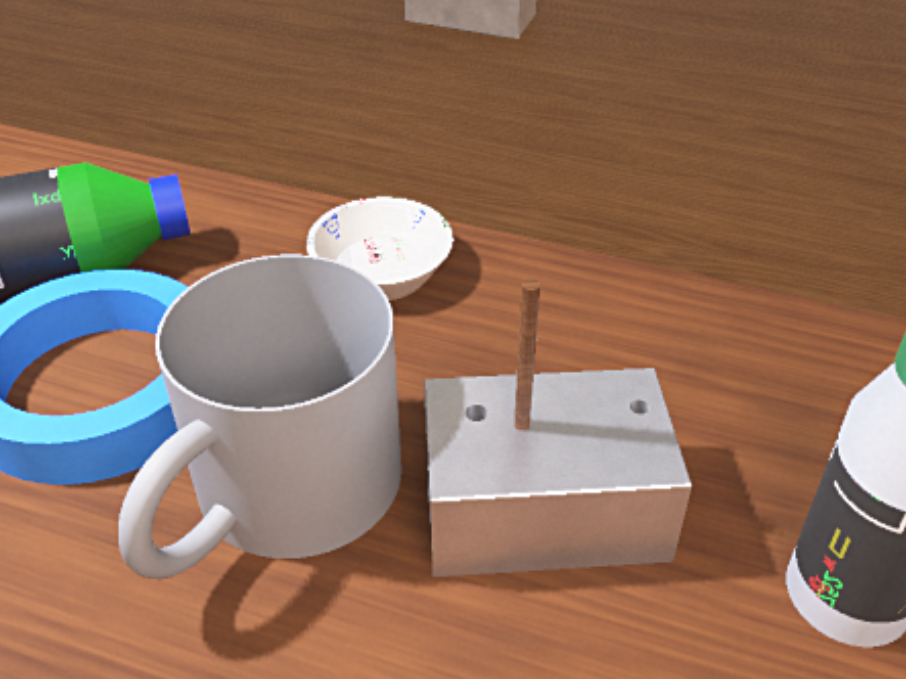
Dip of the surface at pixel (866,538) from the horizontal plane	90 degrees
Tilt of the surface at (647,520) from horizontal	90 degrees
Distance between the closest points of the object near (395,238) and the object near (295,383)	2.1 inches
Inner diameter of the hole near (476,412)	0.3 inches
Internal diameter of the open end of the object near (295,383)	3.0 inches
